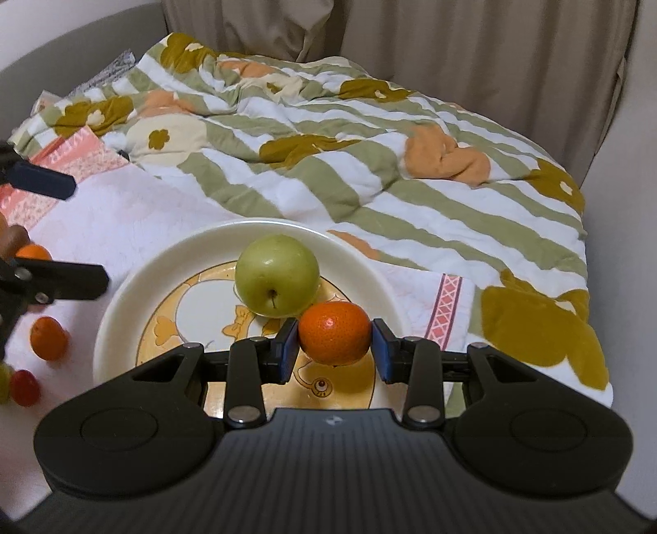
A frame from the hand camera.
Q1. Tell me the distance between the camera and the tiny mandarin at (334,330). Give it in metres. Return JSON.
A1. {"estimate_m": 0.126}

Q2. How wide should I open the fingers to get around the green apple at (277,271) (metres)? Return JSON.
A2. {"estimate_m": 0.053}

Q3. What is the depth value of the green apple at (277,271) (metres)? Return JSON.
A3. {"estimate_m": 0.177}

